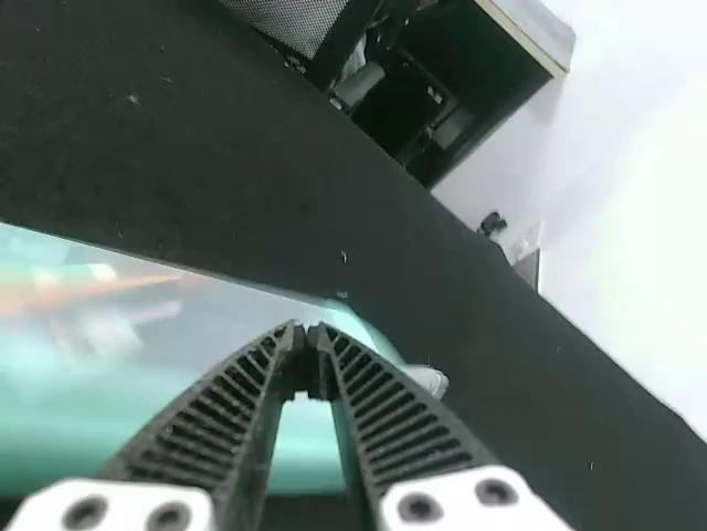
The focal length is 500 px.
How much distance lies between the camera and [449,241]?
17.74 inches

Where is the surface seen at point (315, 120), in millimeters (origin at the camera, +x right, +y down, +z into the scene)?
(-29, -124, 451)

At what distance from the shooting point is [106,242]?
10.72 inches

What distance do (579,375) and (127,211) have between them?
381mm

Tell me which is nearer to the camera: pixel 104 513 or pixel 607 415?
pixel 104 513

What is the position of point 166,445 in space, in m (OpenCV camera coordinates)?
(-0.031, 0.032, 0.086)

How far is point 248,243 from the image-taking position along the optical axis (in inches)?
12.86

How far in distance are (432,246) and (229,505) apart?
1.220ft

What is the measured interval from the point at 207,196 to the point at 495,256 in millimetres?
278

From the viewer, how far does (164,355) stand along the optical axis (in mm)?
232

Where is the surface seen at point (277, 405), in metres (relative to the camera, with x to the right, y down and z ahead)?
(-0.015, 0.032, 0.110)

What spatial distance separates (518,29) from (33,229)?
1285mm

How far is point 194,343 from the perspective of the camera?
246mm

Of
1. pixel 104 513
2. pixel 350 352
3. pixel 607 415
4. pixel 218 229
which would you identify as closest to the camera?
pixel 104 513

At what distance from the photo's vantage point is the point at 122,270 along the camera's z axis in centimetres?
26.2

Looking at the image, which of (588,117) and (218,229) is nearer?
(218,229)

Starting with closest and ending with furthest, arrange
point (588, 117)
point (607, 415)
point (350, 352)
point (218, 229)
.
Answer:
point (350, 352)
point (218, 229)
point (607, 415)
point (588, 117)

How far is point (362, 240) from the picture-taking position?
1.278ft

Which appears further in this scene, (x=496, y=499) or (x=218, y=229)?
(x=218, y=229)

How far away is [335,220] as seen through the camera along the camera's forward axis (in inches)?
15.20

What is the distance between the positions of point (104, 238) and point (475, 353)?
268 mm

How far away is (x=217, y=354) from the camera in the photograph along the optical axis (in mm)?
247

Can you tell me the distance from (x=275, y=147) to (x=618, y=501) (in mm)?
372
